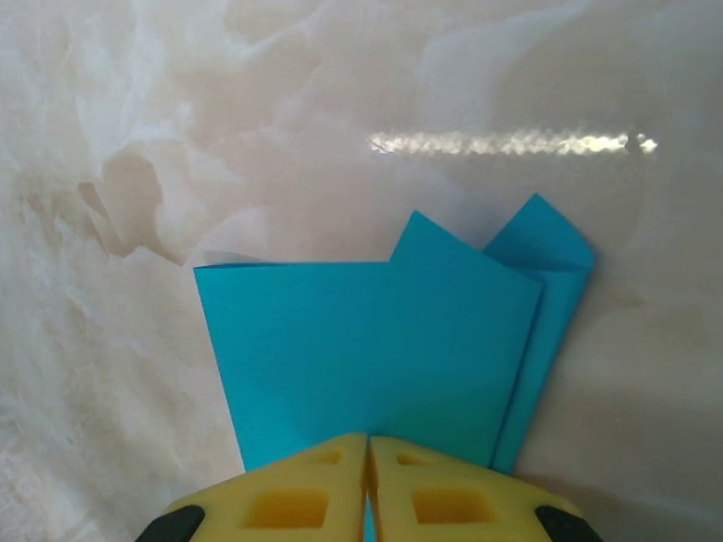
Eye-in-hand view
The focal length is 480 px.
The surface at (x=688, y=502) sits 61 millimeters from the camera.
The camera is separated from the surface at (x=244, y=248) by 99 millimeters.
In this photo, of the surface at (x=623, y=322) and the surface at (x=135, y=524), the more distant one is the surface at (x=135, y=524).
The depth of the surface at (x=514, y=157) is 62 millimeters.
